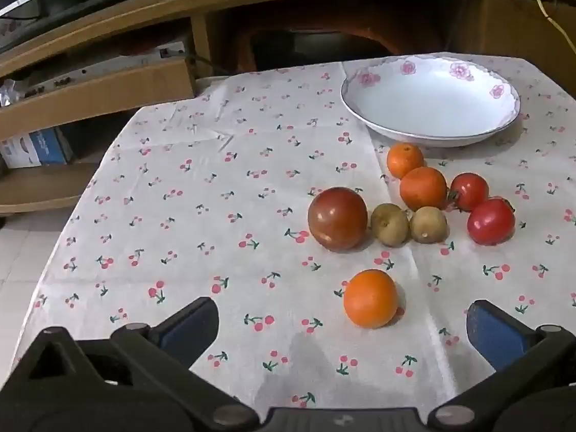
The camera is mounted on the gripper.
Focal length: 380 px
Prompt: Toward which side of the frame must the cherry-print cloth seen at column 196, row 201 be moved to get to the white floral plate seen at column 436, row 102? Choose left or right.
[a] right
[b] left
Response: [a] right

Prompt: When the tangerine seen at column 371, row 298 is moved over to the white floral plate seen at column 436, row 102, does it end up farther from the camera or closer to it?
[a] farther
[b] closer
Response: [a] farther

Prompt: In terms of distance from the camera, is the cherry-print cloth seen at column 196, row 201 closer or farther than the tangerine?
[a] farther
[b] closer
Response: [a] farther

